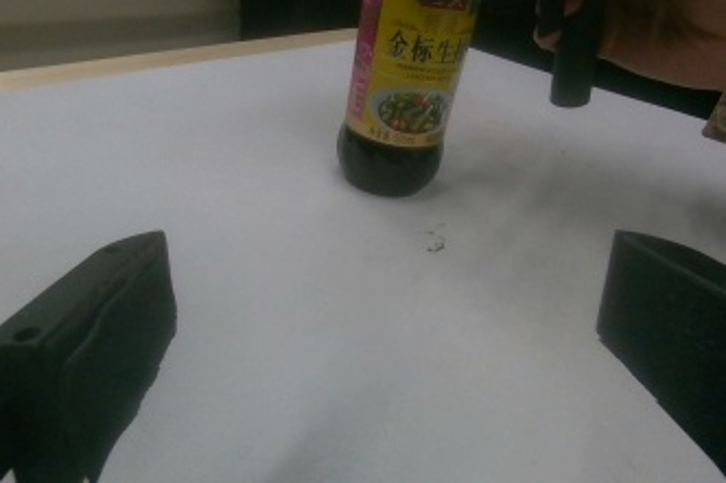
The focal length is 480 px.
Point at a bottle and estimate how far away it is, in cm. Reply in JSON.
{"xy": [416, 36], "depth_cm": 23.2}
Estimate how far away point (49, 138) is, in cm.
29.3
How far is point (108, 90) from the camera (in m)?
0.364
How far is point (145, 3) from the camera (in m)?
1.560
